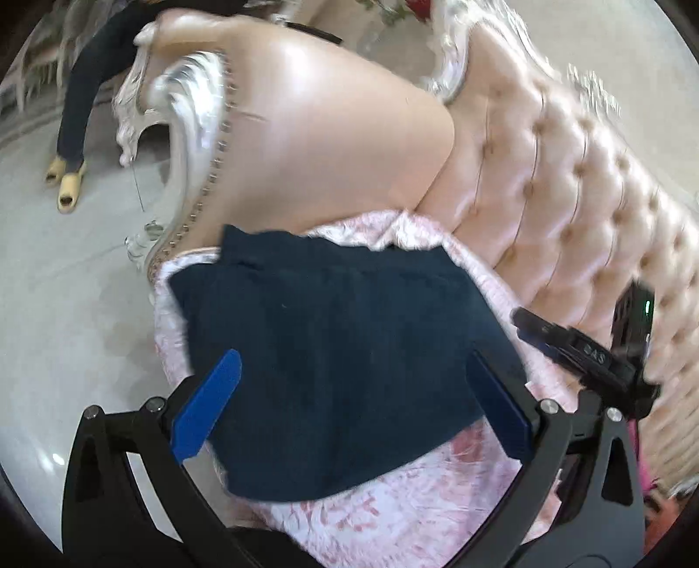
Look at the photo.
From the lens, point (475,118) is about 20.6 inches away.
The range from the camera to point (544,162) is 18.3 inches.
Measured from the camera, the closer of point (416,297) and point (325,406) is point (325,406).
